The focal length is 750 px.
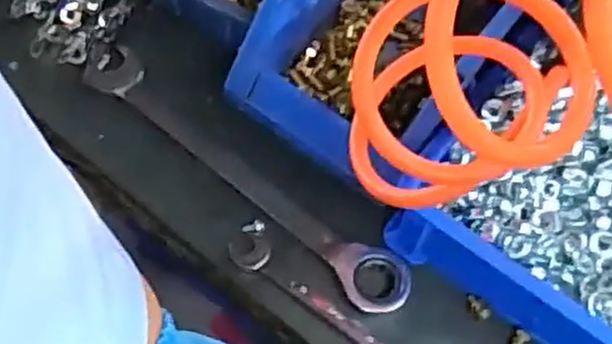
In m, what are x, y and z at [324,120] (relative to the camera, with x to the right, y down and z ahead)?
(0.010, -0.028, 0.408)

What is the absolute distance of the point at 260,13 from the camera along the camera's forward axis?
40.3 centimetres

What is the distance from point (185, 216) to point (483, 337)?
174 mm

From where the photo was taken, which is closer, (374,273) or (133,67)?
(374,273)

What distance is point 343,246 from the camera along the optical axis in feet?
1.35

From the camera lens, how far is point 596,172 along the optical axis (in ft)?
1.21

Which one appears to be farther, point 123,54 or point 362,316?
point 123,54

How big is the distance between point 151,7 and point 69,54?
59mm

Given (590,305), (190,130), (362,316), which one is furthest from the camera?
(190,130)

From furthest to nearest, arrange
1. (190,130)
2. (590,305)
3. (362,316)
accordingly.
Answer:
(190,130) > (362,316) > (590,305)

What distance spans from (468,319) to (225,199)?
0.15 meters

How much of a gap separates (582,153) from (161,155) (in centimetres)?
22.5

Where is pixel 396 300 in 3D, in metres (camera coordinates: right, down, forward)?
(0.047, 0.068, 0.397)

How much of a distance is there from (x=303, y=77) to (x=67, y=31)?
15.2 centimetres

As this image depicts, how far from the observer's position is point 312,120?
0.41m

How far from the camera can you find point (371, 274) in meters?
0.41

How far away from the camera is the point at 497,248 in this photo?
0.35m

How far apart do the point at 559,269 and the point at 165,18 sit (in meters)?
0.28

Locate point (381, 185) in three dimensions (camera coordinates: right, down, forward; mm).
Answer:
(31, 6, 318)

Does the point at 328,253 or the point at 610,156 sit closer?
the point at 610,156

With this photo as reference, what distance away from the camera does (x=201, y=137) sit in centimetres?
43.4

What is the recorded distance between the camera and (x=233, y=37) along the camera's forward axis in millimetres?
466

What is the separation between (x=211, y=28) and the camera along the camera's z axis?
0.47m
